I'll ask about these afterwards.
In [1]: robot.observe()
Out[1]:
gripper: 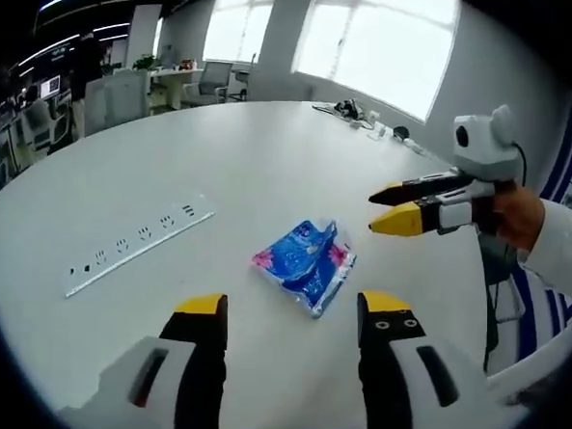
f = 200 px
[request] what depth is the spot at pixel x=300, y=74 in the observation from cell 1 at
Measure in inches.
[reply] 81.5
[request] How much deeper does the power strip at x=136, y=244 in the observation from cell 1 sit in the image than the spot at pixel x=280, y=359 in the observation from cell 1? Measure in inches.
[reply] 2.1
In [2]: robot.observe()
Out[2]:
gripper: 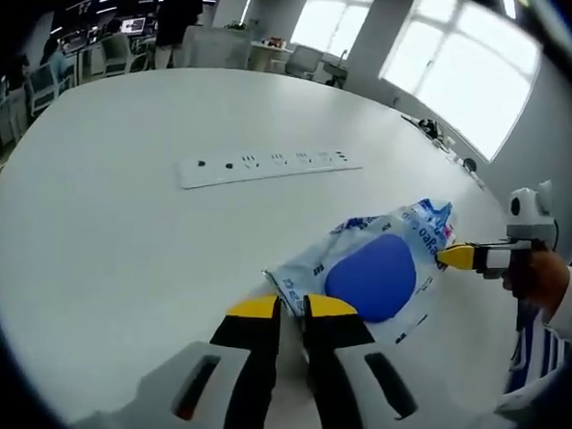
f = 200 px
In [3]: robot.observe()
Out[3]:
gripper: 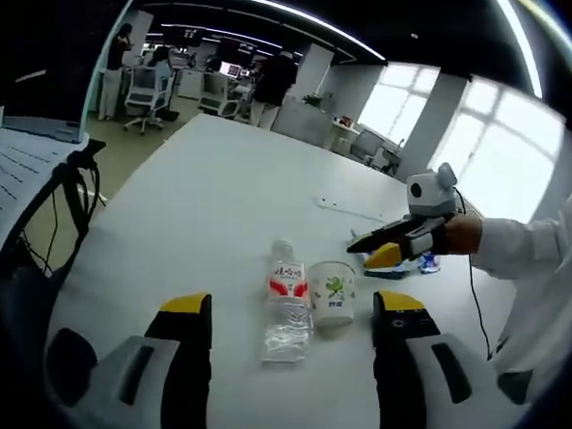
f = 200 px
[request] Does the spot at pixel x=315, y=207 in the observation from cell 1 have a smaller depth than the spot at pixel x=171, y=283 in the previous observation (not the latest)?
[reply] Nope.
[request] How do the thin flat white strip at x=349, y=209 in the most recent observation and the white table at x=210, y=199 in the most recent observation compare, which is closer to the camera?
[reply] white table
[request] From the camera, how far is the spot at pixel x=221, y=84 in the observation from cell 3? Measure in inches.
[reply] 85.3
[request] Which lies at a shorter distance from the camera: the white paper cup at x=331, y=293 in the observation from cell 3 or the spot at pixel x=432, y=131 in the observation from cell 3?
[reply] white paper cup at x=331, y=293 in the observation from cell 3
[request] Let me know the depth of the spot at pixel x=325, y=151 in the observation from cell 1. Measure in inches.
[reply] 24.2
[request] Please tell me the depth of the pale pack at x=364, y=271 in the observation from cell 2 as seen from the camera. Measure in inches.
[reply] 6.6
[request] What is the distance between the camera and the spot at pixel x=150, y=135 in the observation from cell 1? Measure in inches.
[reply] 18.7
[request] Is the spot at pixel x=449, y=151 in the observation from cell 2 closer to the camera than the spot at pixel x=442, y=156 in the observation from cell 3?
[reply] Yep.
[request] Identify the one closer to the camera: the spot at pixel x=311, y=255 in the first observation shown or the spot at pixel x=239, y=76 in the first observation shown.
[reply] spot at pixel x=311, y=255 in the first observation shown
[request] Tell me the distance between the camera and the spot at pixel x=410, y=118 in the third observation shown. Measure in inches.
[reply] 110.1
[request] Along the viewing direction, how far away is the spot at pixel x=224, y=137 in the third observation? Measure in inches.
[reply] 26.8
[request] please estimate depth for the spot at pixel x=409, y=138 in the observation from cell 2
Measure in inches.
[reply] 26.7
